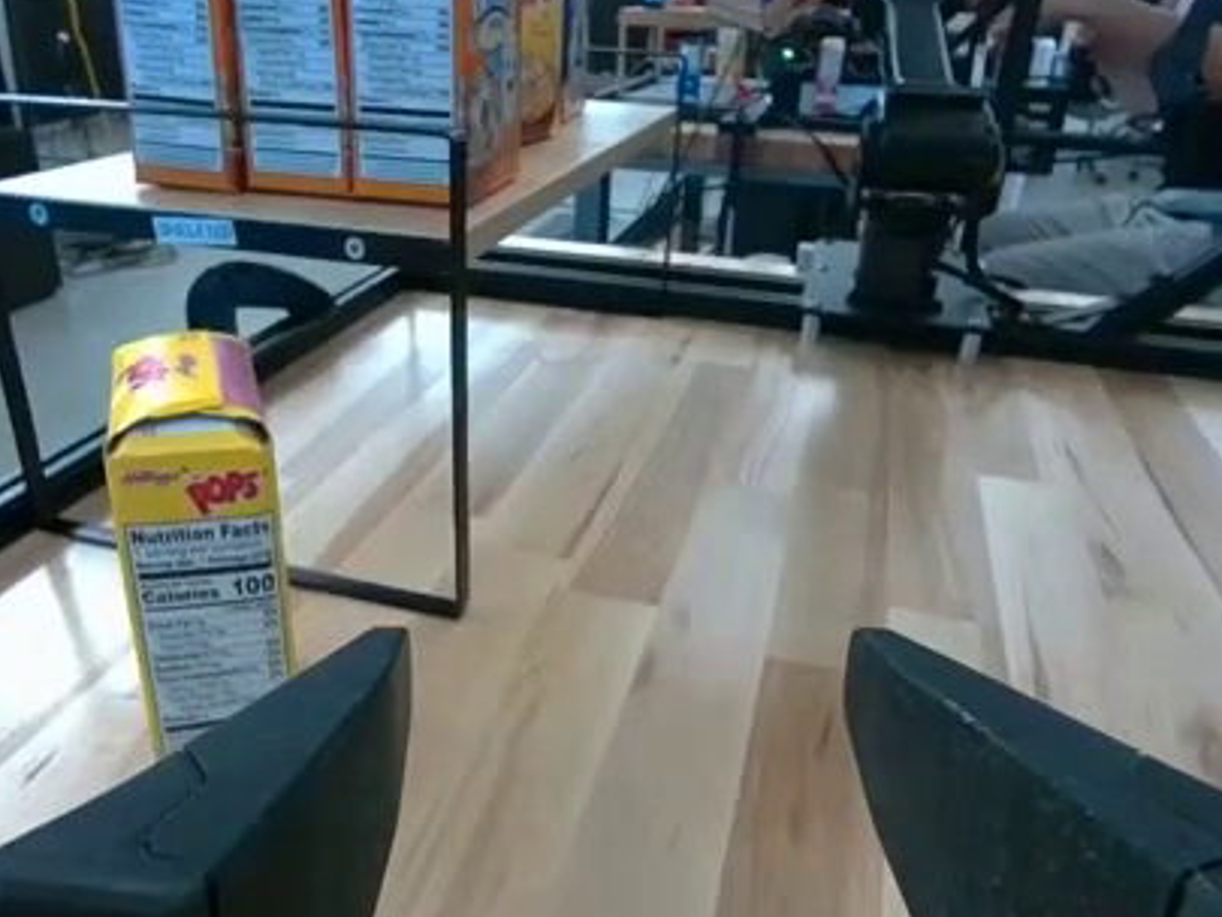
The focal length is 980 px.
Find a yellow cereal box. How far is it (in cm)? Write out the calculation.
Pixel: (188, 447)
Edges: (121, 551), (279, 524)
Size in pixels = √((279 − 121)² + (551 − 524)²) = 160 px
Real size ≈ 3.9 cm
Depth = focal length × real size ÷ size in pixels = 980 × 3.9 ÷ 160 = 23.9 cm
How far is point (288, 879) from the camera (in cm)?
7.0
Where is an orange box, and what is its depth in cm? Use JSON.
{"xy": [429, 1], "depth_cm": 31.9}
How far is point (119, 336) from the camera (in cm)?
319.0
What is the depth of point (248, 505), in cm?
24.9
